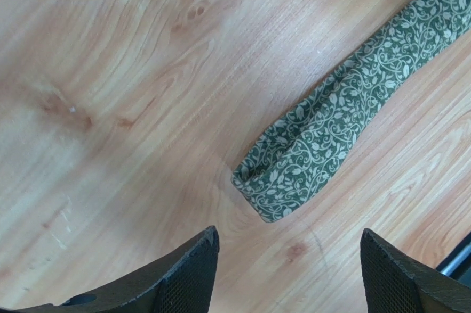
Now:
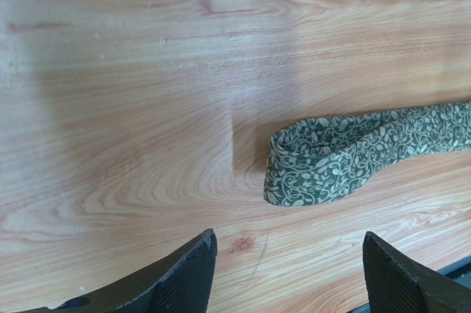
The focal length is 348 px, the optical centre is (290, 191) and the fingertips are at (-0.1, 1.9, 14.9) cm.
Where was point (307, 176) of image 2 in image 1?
[273, 191]
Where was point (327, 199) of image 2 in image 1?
[310, 193]
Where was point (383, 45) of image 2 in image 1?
[283, 19]
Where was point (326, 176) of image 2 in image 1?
[290, 180]
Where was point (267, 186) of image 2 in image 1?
[257, 212]
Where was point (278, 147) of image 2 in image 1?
[237, 182]
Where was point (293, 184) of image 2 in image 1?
[268, 202]
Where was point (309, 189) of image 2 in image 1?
[285, 197]
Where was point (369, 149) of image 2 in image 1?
[326, 126]
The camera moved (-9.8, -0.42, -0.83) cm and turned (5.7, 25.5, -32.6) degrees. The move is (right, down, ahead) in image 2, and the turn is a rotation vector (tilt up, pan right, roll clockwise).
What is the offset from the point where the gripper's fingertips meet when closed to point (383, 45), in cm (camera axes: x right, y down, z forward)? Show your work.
Same point in image 1: (283, 19)
Lens distortion: small
Corrected for the turn = (283, 19) rotated by (-5.7, -25.5, 32.6) degrees = (219, 32)
Parallax in x = 219 - 383 = -164 px
Pixels from centre = 219 - 290 = -71 px
Depth = (focal length * move right - pixels from centre * move ahead) / parallax = (348 * (-9.8) - (-71) * (-0.83)) / (-164) = (-3410.4 - 58.93) / (-164) = -3469.33 / (-164) = 21.2 cm
Right of the camera = (x - centre x) * depth / focal length = (383 - 290) * 21.2 / 348 = 5.7 cm
Down from the camera = (y - centre y) * depth / focal length = (45 - 191) * 21.2 / 348 = -8.9 cm
From the fingertips = (right, down, depth) - fingertips = (5.7, -8.9, 21.2) - (-0.1, 1.9, 14.9) = (5.8, -10.8, 6.3) cm
Between the fingers? no
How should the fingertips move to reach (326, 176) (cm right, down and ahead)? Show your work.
Same point in image 1: (290, 180)
Lens distortion: small
Corrected for the turn = (290, 180) rotated by (-5.7, -25.5, 32.6) degrees = (130, 169)
Parallax in x = 130 - 326 = -196 px
Pixels from centre = 130 - 290 = -160 px
Depth = (focal length * move right - pixels from centre * move ahead) / parallax = (348 * (-9.8) - (-160) * (-0.83)) / (-196) = (-3410.4 - 132.8) / (-196) = -3543.2 / (-196) = 18.1 cm
Right of the camera = (x - centre x) * depth / focal length = (326 - 290) * 18.1 / 348 = 1.9 cm
Down from the camera = (y - centre y) * depth / focal length = (176 - 191) * 18.1 / 348 = -0.8 cm
From the fingertips = (right, down, depth) - fingertips = (1.9, -0.8, 18.1) - (-0.1, 1.9, 14.9) = (2.0, -2.7, 3.2) cm
Between the fingers? no
